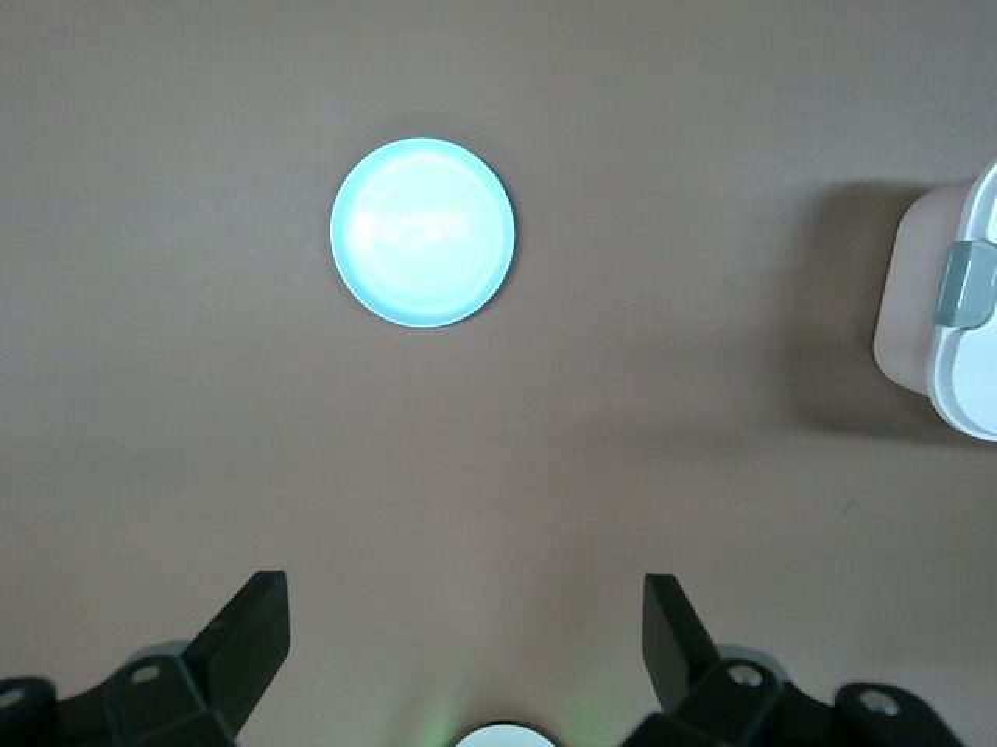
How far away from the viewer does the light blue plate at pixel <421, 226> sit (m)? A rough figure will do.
0.61 m
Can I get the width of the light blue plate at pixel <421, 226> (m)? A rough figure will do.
0.18 m
